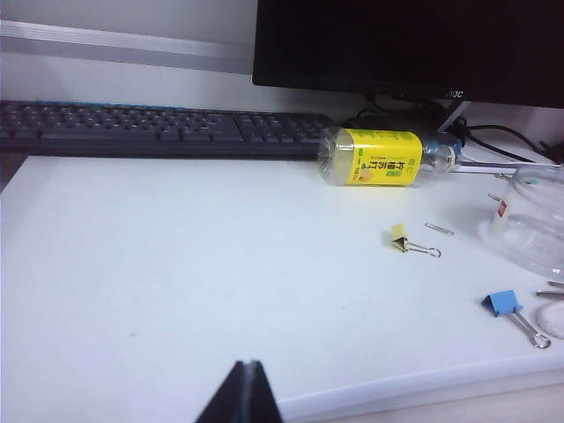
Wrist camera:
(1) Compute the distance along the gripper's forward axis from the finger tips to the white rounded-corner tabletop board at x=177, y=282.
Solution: 16 cm
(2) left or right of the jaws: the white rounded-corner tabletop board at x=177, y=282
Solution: left
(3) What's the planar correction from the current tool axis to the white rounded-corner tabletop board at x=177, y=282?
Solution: 7 cm to the left; 10 cm down
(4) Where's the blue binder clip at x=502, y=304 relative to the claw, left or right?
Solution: right
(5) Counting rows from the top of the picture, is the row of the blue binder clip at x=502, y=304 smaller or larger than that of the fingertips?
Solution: smaller
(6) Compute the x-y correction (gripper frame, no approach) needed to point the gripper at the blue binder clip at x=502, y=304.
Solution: 17 cm to the right; 13 cm down
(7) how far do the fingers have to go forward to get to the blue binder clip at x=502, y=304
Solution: 17 cm
